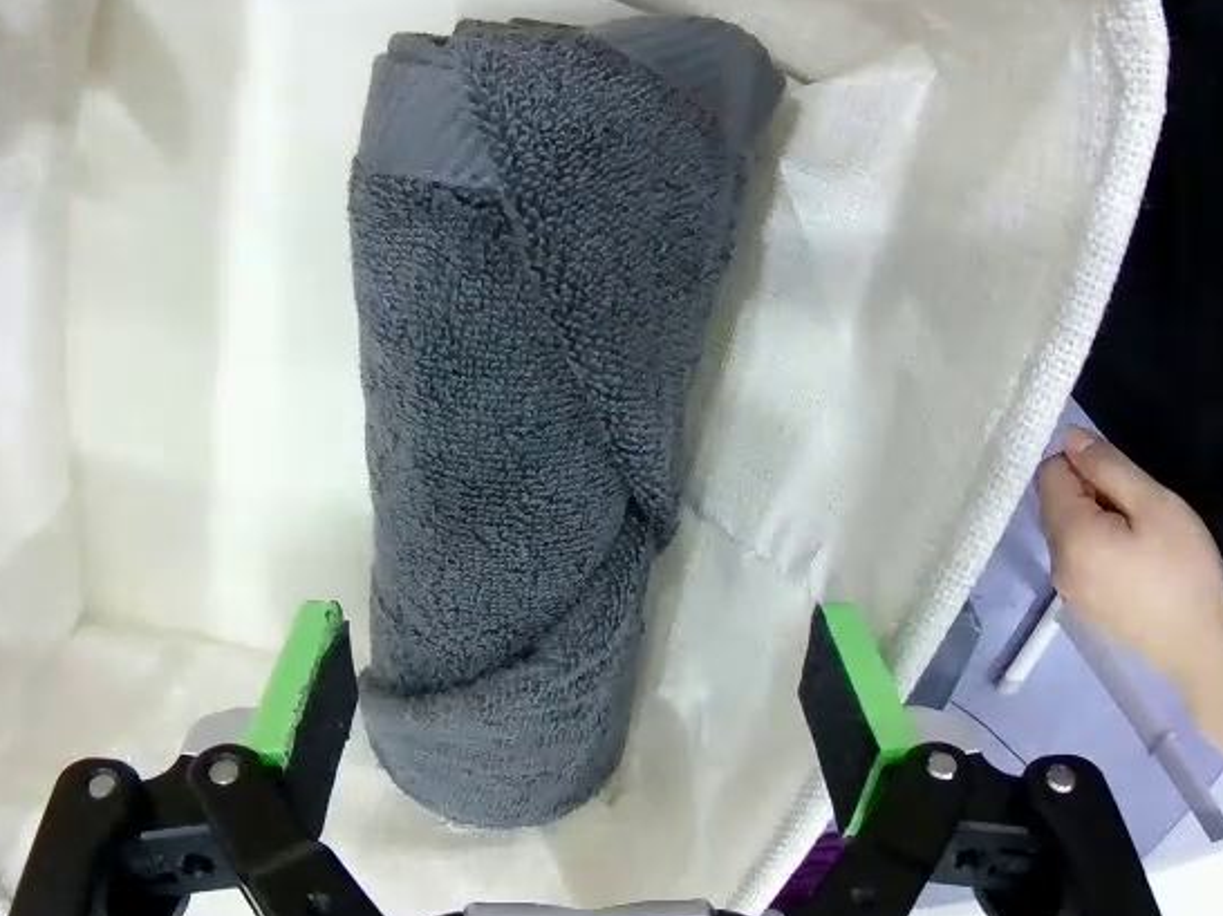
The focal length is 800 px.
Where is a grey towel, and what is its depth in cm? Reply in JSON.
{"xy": [545, 184], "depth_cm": 12.8}
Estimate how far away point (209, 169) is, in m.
0.187
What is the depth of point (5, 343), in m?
0.175
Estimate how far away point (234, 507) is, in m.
0.234
